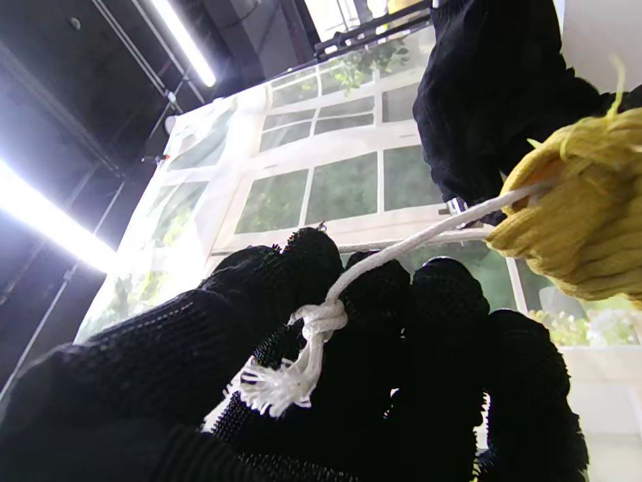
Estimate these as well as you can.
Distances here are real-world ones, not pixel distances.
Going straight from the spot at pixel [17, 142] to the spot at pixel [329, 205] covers 177.0 cm.
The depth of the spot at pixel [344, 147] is 83.1 cm.
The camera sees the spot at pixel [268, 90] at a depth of 109.4 cm.
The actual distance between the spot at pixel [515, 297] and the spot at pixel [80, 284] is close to 178.5 cm.
